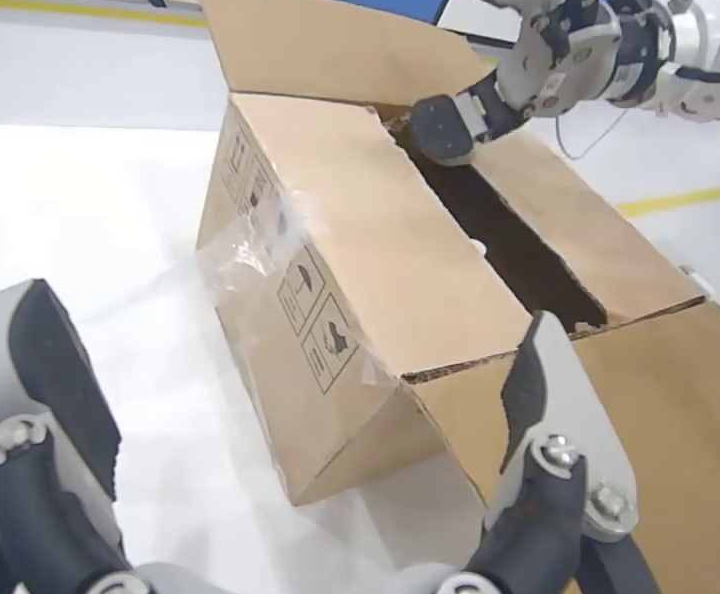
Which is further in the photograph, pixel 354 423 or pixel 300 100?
pixel 300 100

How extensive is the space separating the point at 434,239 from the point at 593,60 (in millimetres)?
150

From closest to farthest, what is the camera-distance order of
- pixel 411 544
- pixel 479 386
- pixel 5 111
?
pixel 479 386 < pixel 411 544 < pixel 5 111

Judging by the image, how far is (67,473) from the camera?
0.225 ft

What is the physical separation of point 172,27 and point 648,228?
8.228ft

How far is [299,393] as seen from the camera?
0.919 ft

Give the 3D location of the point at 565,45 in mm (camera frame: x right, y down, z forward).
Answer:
(117, -144, 283)

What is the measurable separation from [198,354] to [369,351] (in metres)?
0.193

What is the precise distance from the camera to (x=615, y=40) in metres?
0.298

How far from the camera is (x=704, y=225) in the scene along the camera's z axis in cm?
292.1

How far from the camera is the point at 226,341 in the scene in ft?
1.230

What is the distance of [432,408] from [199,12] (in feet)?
8.559

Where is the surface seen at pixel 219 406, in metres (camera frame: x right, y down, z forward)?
(-0.102, 0.080, 0.340)

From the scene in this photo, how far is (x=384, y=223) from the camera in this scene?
0.280 meters

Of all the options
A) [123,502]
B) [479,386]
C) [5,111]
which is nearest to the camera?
[479,386]

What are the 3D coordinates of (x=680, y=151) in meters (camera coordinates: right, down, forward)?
(2.388, -1.090, 3.794)

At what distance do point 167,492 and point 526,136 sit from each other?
0.420 meters

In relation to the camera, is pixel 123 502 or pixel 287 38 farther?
pixel 287 38

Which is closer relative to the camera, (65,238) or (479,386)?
(479,386)

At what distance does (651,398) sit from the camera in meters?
0.261

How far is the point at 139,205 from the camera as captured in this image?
0.436m

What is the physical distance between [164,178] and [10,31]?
1.741 metres

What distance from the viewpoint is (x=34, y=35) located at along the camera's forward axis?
159.2cm
